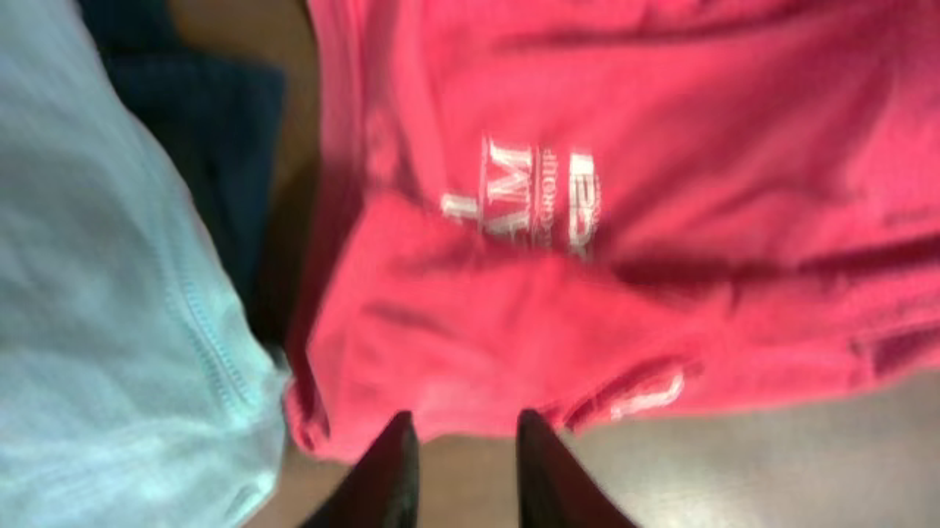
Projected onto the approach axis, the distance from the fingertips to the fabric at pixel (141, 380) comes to 4.4 centimeters.
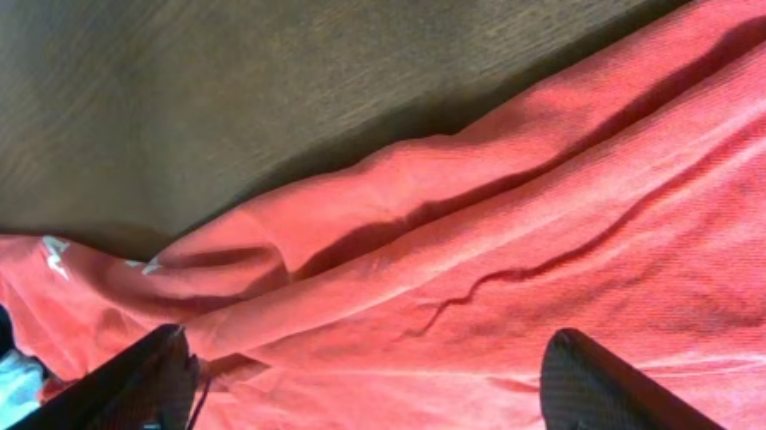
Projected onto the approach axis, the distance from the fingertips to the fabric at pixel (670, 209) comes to 6.0 centimeters.
